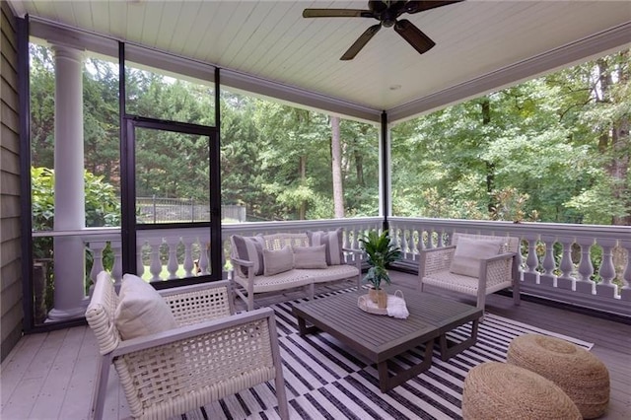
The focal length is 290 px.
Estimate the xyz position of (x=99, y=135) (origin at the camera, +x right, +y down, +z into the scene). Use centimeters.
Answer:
(-461, -159, 620)

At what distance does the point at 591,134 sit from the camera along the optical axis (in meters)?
6.17

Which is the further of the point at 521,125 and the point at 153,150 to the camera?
the point at 521,125

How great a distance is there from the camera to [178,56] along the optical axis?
343 cm

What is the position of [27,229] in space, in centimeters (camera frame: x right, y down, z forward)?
(-259, 17, 262)

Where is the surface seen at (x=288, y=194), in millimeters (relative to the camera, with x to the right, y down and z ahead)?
(-948, -534, 10172)

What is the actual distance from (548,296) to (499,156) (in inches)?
182

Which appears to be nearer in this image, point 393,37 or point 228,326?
point 228,326

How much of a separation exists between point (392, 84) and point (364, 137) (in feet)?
19.1

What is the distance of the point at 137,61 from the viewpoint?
3266 millimetres

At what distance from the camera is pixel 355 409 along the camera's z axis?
1.68 meters

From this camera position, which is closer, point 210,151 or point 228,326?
point 228,326

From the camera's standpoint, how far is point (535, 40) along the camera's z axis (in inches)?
123

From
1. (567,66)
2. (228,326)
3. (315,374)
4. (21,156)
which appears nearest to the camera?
(228,326)

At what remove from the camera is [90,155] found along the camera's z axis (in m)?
5.93

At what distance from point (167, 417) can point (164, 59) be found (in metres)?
3.57

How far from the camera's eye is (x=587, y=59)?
3182 mm

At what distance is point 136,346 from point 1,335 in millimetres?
1903

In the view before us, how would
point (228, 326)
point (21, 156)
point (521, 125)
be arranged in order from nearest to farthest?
point (228, 326) → point (21, 156) → point (521, 125)

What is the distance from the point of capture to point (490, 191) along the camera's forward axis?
753 cm

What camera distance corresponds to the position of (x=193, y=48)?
3254 millimetres

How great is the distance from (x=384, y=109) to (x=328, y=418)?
501 cm

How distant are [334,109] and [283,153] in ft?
17.9
